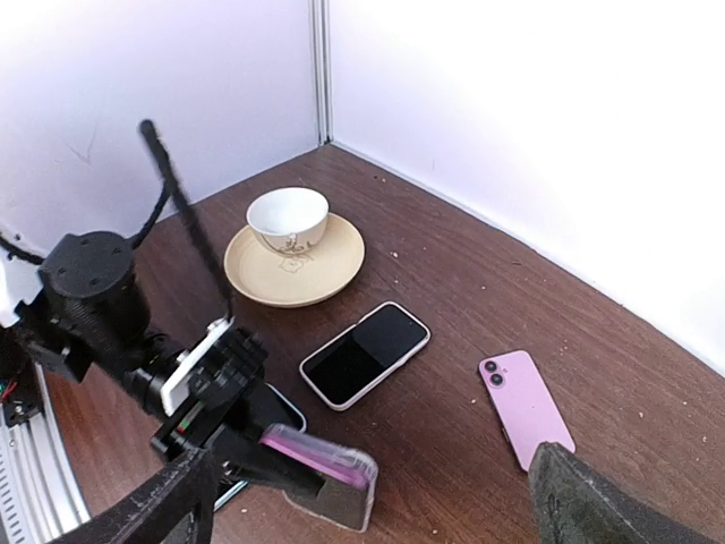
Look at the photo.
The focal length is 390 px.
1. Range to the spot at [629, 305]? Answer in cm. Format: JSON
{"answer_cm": 50.9}
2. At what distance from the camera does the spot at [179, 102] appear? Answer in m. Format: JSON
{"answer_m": 0.607}
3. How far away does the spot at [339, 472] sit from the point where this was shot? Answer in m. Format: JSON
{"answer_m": 0.195}
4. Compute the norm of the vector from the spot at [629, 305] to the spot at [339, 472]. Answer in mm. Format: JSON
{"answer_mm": 534}
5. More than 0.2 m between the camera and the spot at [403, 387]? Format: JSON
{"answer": true}
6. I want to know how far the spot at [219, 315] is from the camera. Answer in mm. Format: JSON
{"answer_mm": 483}
